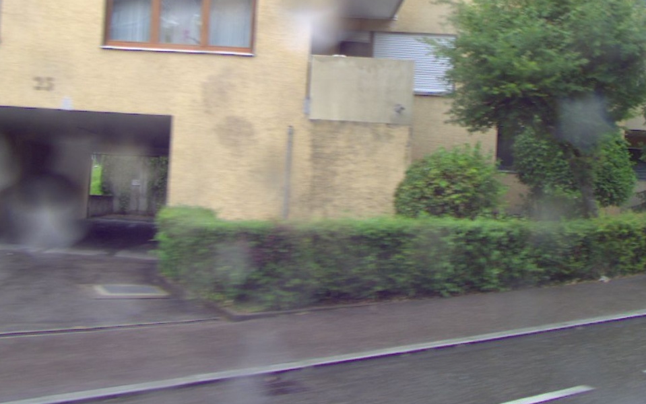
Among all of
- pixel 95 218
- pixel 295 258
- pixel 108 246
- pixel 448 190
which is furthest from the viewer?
pixel 95 218

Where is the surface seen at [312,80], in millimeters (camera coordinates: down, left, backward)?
(-2202, 220, -12519)

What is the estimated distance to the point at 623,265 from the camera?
12.8 m

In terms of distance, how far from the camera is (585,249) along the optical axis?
1167 centimetres

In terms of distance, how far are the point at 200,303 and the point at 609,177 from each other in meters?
12.1

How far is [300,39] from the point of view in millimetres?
12492

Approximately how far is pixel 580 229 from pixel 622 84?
2.65 meters

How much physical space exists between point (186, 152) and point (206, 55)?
181 cm

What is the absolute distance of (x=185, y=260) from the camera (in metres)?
8.87

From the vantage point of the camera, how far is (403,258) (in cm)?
896

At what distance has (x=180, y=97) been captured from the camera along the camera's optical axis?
12378 mm

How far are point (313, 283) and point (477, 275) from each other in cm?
299

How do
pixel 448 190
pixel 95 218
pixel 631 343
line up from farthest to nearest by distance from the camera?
pixel 95 218 > pixel 631 343 > pixel 448 190

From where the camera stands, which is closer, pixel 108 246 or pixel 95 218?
pixel 108 246

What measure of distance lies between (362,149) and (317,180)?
1.00m

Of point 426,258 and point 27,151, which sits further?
point 27,151

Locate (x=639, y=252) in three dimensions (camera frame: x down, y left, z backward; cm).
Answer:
(88, -576, -1292)

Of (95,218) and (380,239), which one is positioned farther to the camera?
(95,218)

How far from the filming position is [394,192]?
11385 mm

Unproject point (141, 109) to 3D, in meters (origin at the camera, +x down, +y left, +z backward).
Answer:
(-1.70, 3.47, -12.32)

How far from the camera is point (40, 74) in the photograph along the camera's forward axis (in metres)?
12.2

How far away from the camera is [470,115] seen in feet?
41.2

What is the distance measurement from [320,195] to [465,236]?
3507 millimetres
